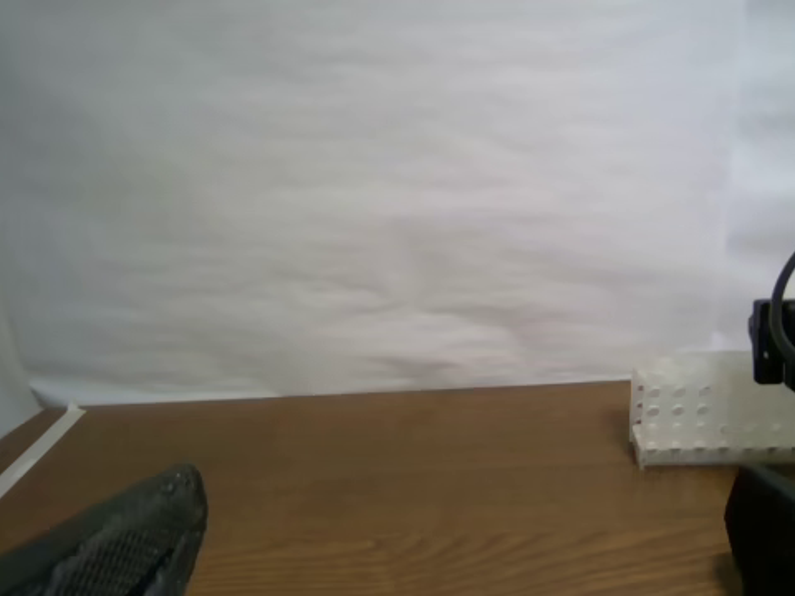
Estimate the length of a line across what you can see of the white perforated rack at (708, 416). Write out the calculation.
True span ≈ 10.2 cm
Edge pixels: (735, 352), (737, 461)
Span in the image = √((737 - 735)² + (461 - 352)²) = 109 px
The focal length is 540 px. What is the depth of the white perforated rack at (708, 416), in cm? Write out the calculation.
Distance from the camera = focal length · true span / span in the image = 540 · 10.2 / 109 = 50.5 cm
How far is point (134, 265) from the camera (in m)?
0.663
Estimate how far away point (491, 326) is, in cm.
66.9
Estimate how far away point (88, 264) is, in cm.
66.5
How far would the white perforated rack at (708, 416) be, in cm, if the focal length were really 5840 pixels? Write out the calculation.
Distance from the camera = focal length · true span / span in the image = 5840 · 10.2 / 109 = 546.5 cm
